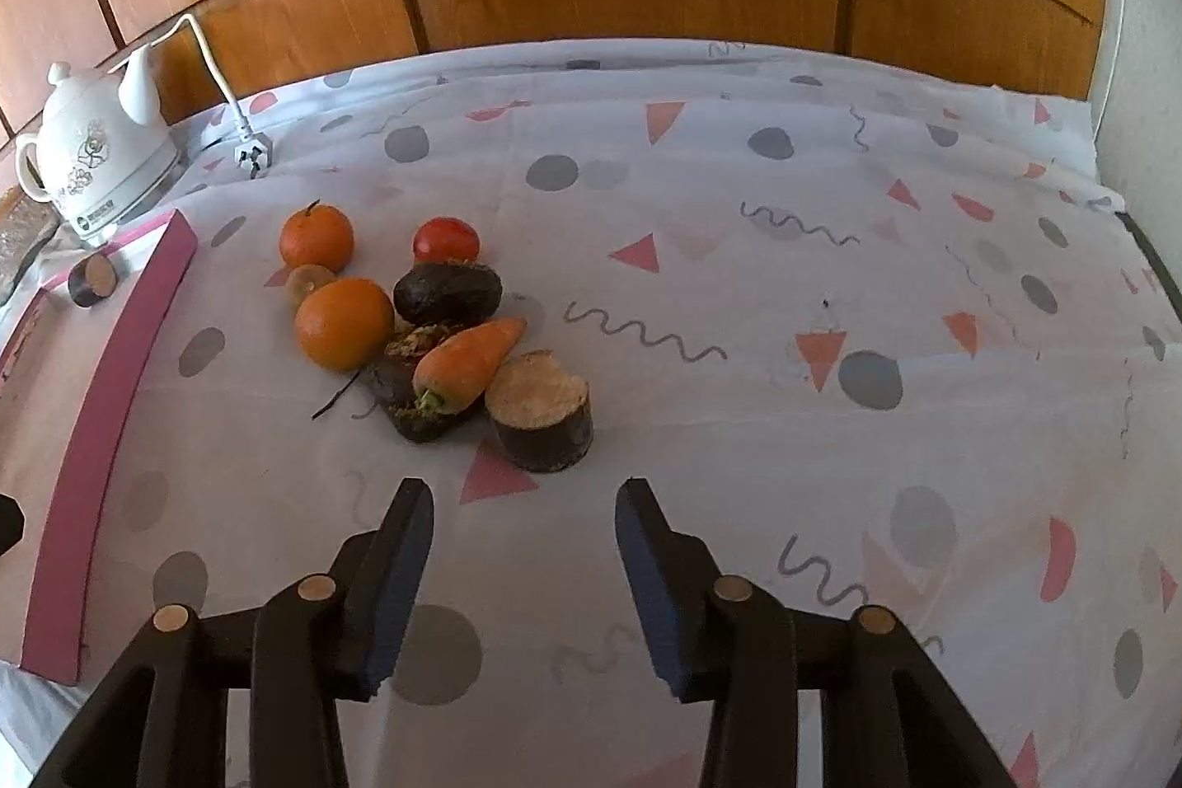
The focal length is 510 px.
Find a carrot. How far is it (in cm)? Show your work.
Location: (468, 361)
Endpoints: (449, 337), (492, 383)
Apparent span = √((492 − 449)² + (383 − 337)²) = 63 px
Physical span ≈ 1.9 cm
Depth = focal length × physical span ÷ apparent span = 510 × 1.9 ÷ 63 = 15.4 cm
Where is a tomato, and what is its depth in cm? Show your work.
Location: (447, 239)
Endpoints: (413, 239), (479, 239)
Apparent span = 479 − 413 = 66 px
Physical span ≈ 3.0 cm
Depth = focal length × physical span ÷ apparent span = 510 × 3.0 ÷ 66 = 23.2 cm
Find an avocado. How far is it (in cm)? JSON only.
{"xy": [447, 293], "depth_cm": 18.5}
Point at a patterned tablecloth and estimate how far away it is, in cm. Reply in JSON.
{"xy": [823, 291], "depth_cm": 19.5}
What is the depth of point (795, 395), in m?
0.166
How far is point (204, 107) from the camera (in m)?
0.438
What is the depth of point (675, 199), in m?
0.247
